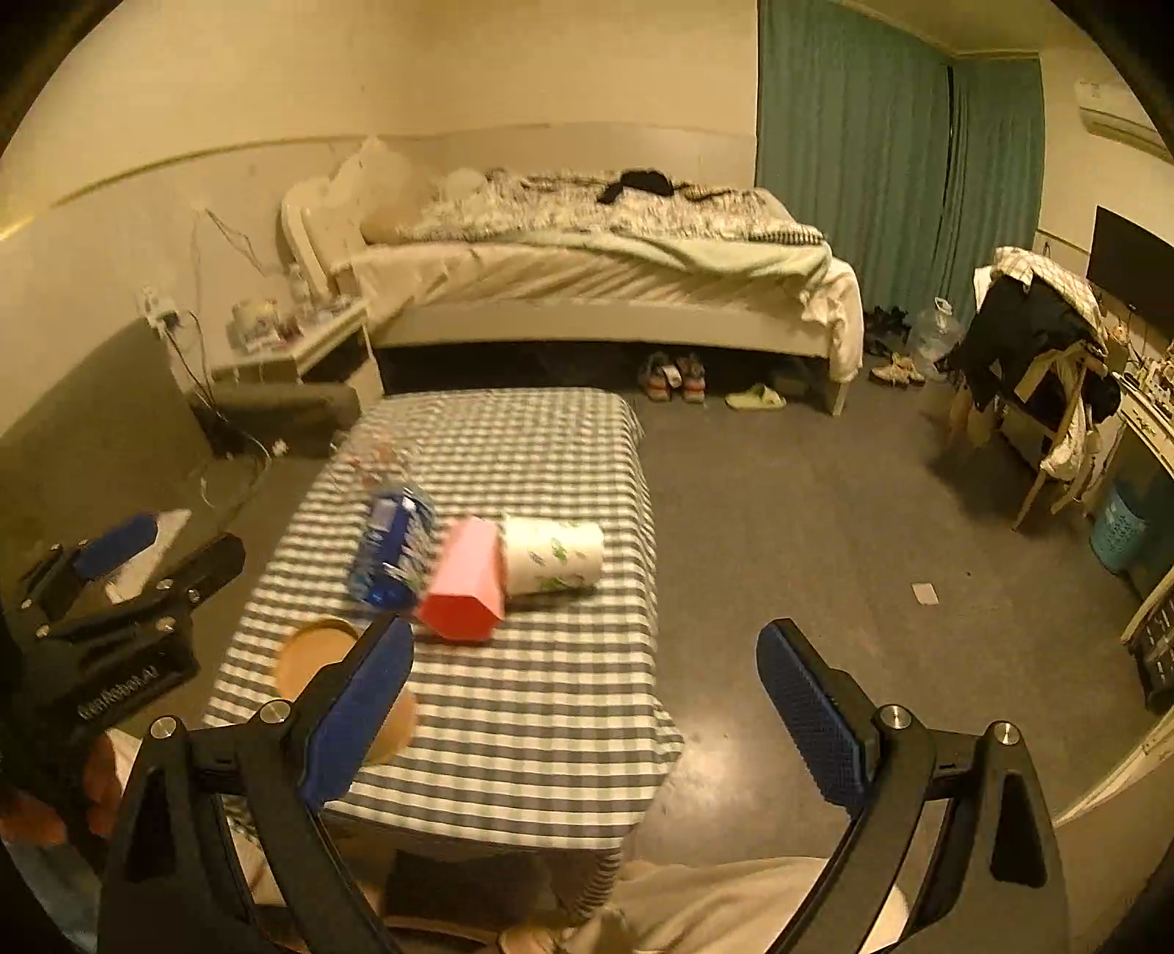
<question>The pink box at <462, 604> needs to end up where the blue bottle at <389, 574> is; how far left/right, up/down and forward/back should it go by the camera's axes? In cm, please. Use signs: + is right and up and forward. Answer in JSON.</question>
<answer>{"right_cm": -6.6, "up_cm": 1.8, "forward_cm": 1.1}</answer>
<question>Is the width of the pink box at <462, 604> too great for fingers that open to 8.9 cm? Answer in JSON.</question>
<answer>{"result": false}</answer>
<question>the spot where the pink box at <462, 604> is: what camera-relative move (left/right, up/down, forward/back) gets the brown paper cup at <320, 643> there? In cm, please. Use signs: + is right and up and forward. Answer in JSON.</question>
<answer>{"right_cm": 9.0, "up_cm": 2.0, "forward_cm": 6.6}</answer>
